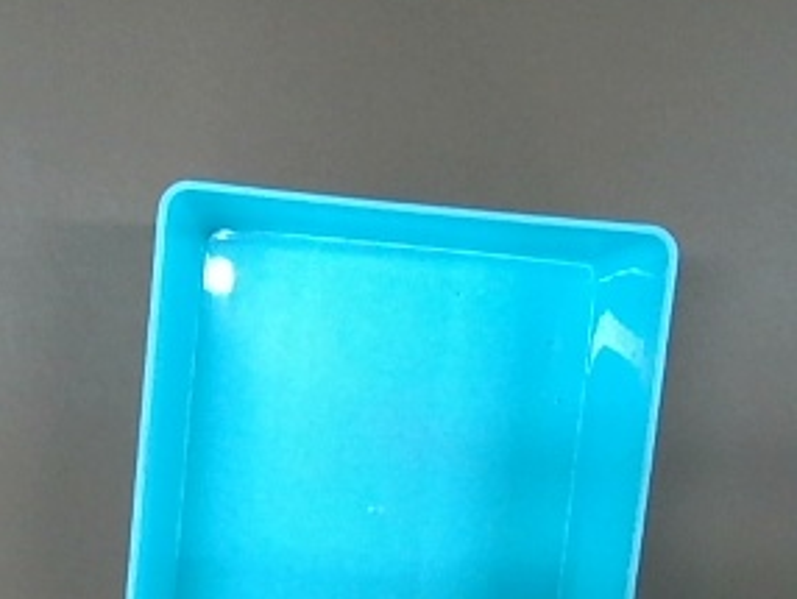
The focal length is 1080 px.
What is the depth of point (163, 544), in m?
0.574
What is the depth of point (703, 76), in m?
0.588
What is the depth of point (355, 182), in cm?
59.2
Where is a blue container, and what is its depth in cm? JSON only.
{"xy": [399, 399], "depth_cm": 60.5}
